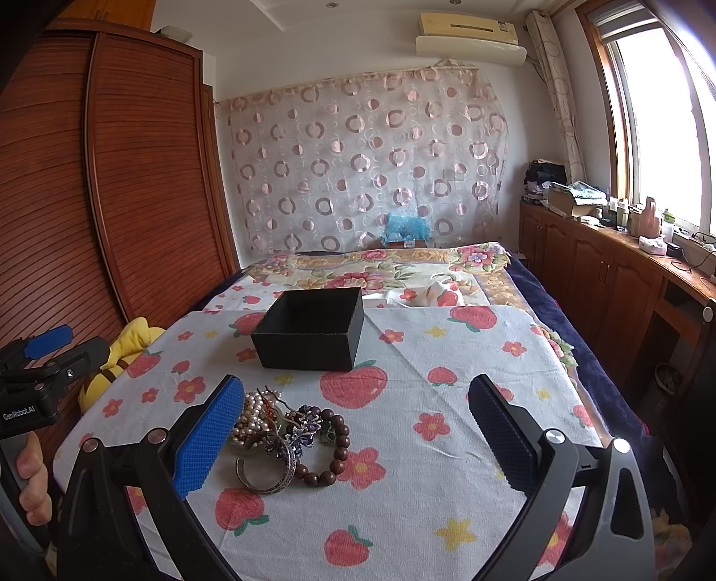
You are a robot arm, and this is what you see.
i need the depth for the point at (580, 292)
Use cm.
It's about 120.0 cm away.
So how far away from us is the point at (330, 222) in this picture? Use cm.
It's 219.0 cm away.
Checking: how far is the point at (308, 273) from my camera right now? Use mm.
About 1419 mm from the camera.
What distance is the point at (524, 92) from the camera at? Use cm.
Estimated at 143.8 cm.
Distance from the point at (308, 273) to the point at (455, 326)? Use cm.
Close to 111.1 cm.
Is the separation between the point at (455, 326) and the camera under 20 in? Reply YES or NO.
YES
